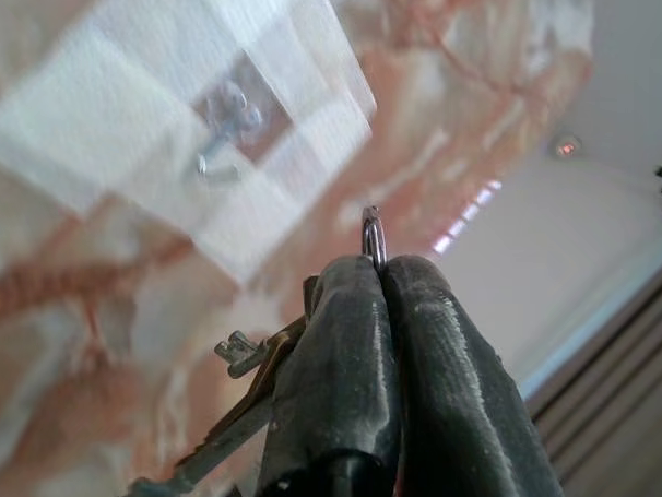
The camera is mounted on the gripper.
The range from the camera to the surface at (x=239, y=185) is 17.2 centimetres.
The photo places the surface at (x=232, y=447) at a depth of 11.5 centimetres.
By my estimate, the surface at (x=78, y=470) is 20.8 centimetres from the camera.
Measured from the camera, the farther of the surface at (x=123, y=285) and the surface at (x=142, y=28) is the surface at (x=123, y=285).
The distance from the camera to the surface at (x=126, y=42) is 11.8 centimetres.
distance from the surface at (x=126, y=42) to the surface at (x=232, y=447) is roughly 11.1 centimetres
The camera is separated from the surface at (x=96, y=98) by 12.2 centimetres.
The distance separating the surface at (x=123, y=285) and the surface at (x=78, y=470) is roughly 10.8 centimetres.
